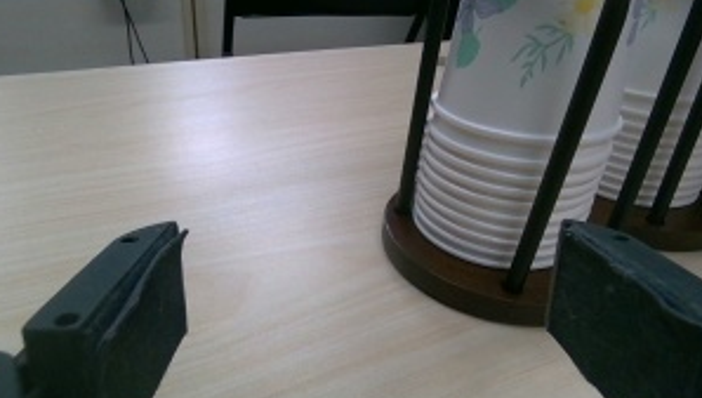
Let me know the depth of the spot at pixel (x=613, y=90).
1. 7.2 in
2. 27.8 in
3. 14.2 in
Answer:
1
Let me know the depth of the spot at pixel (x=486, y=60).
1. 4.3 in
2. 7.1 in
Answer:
2
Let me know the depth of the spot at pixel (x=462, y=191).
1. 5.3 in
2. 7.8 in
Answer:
2
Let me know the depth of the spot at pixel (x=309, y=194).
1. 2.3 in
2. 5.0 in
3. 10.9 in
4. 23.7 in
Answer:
3
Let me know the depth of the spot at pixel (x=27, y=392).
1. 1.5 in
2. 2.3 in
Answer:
2
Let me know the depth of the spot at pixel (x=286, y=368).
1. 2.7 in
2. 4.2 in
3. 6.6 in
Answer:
3
